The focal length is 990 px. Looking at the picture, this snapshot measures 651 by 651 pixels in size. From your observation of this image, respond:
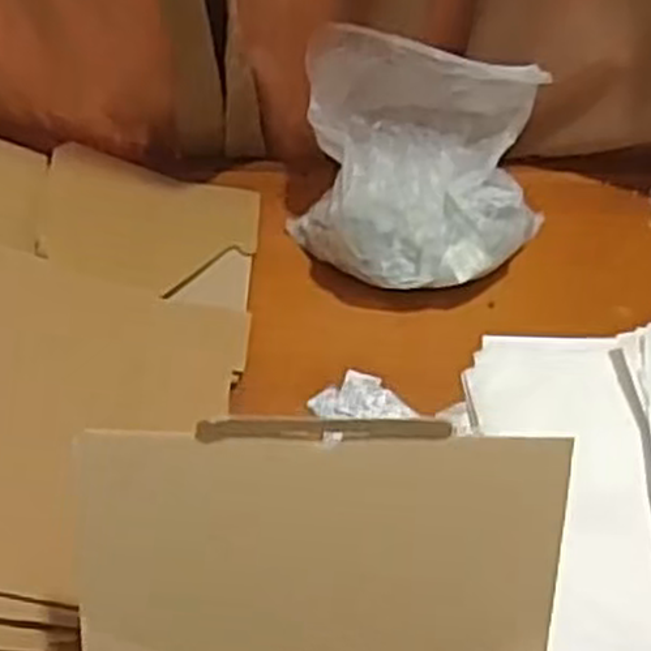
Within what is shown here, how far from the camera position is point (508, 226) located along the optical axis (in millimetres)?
862

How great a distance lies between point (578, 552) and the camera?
77.5 cm

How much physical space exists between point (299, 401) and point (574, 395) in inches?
9.02

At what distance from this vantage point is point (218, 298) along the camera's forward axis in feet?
2.822

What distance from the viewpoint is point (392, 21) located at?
816 millimetres

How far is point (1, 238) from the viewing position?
809mm

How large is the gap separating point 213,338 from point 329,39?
0.263m

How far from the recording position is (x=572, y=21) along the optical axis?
0.831m

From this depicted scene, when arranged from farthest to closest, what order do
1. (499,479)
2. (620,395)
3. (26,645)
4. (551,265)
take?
(551,265) → (620,395) → (26,645) → (499,479)

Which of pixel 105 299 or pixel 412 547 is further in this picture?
pixel 105 299

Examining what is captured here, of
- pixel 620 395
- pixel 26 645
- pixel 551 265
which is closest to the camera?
pixel 26 645

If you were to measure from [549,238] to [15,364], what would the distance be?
19.48 inches

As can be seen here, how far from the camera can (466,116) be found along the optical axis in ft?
2.905

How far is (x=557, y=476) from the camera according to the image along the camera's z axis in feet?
1.822

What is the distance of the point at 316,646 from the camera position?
1.882 feet

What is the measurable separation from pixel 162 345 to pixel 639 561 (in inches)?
16.45

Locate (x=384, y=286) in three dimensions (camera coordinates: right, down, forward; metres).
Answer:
(0.051, -0.033, 0.870)

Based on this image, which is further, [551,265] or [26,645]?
[551,265]

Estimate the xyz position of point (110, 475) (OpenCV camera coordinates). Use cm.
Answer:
(-11.9, 8.3, 53.6)

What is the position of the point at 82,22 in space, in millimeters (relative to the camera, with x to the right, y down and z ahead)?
(-188, -233, 782)

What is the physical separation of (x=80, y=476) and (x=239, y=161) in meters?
0.495

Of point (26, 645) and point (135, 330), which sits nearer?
point (26, 645)

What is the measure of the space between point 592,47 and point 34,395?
541 millimetres
